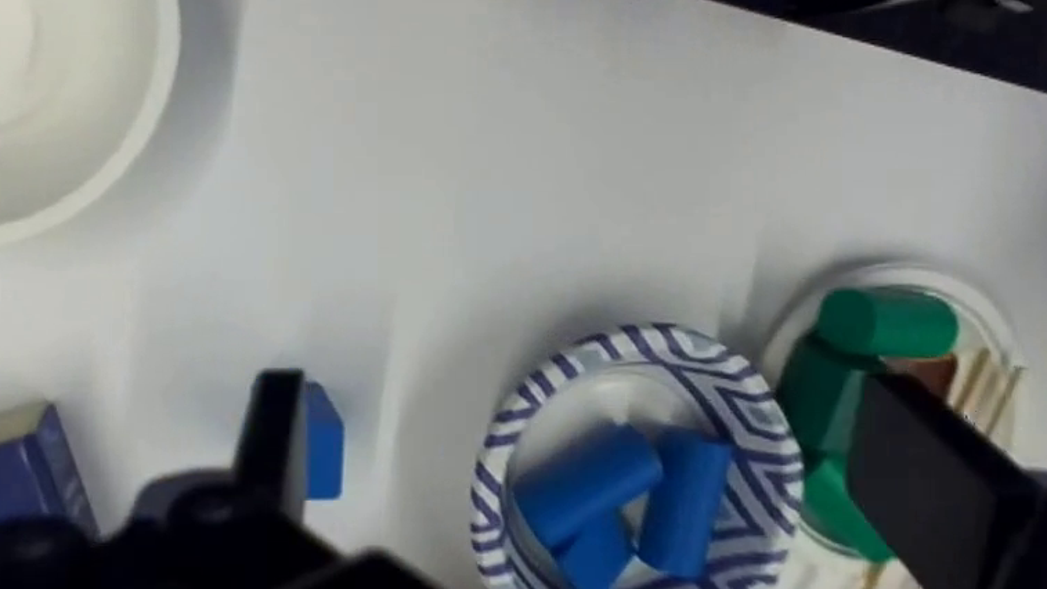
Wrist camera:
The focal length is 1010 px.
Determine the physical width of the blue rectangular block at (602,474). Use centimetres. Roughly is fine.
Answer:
3
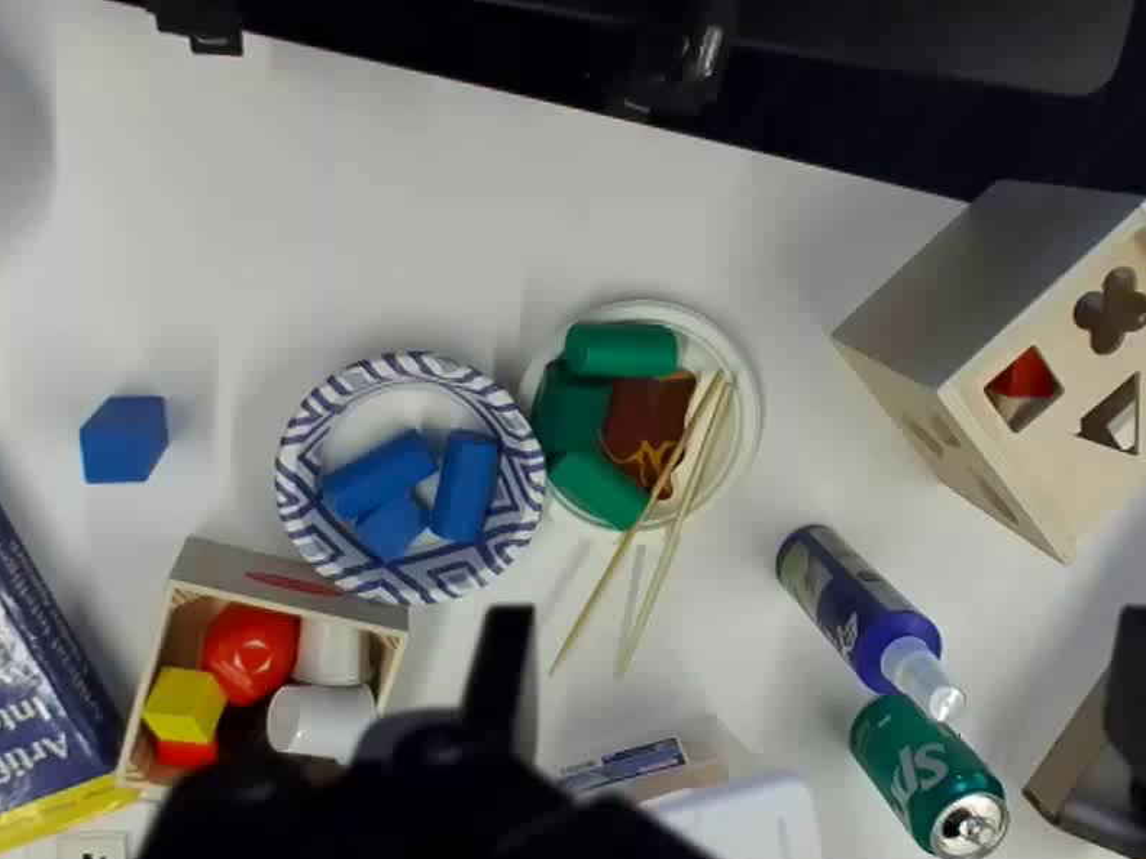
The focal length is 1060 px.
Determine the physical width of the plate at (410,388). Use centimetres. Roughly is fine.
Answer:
15
